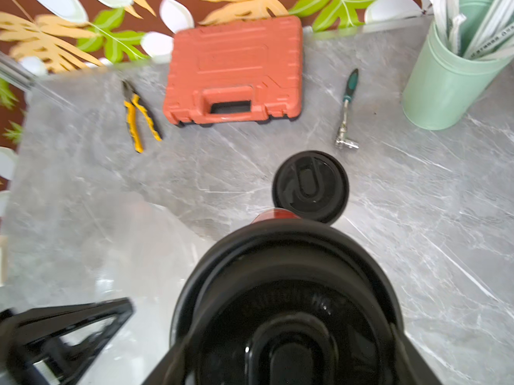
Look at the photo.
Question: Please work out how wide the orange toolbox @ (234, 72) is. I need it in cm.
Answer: 26.6 cm

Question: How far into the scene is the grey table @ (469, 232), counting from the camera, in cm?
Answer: 41.3 cm

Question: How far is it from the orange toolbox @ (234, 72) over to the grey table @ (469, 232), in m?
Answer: 0.482 m

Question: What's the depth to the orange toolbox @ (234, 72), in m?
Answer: 0.490 m

